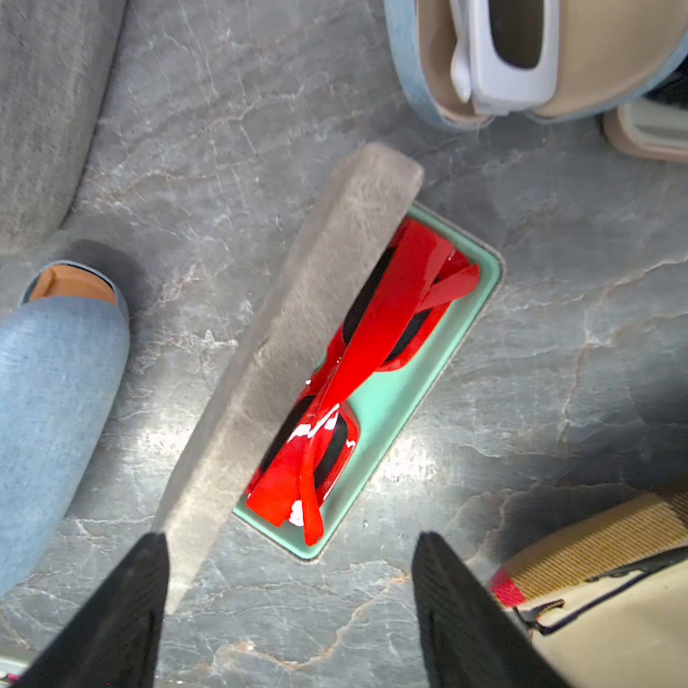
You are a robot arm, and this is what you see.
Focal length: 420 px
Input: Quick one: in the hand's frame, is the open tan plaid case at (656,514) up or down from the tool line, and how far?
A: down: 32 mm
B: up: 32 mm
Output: A
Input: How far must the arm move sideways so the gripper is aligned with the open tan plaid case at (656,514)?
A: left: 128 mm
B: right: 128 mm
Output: B
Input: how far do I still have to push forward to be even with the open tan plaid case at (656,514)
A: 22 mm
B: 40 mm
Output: B
